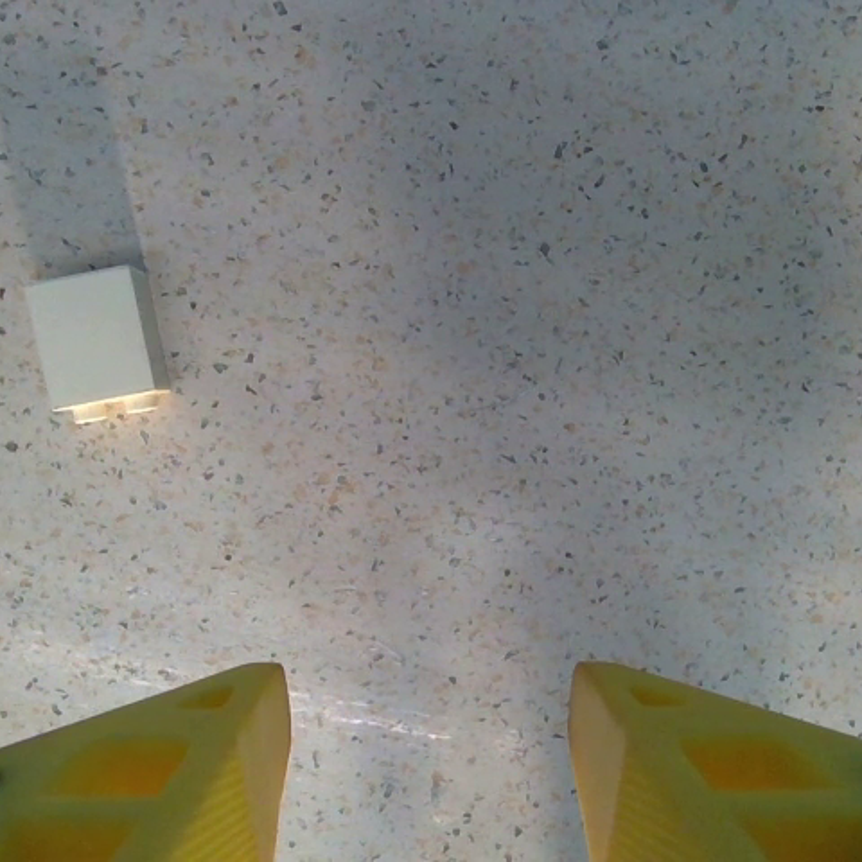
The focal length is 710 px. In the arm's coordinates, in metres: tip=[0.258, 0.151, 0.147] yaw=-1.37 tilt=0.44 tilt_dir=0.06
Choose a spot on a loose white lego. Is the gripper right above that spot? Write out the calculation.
Loose white lego: pixel (101, 342)
Spot straight below the gripper: (402, 534)
Offset right in the image ≈ -0.087 m
Offset up in the image ≈ 0.062 m
Image right, in the arm's axes = (cos(yaw), sin(yaw)) = (cos(-1.37), sin(-1.37)) = (0.199, -0.980)
Image up, in the arm's axes = (-sin(yaw), cos(yaw)) = (0.980, 0.199)
Move = offset right * image right + offset up * image up = -0.087 * (0.199, -0.980) + 0.062 * (0.980, 0.199) = (0.043, 0.098) m
Goal = tip + move = (0.258, 0.151) + (0.043, 0.098) = (0.301, 0.249) m
Length of the move = sqrt(0.043^2 + 0.098^2) = 0.107 m
Lined up (within 0.02 m)? 0.107 >= 0.02, so no
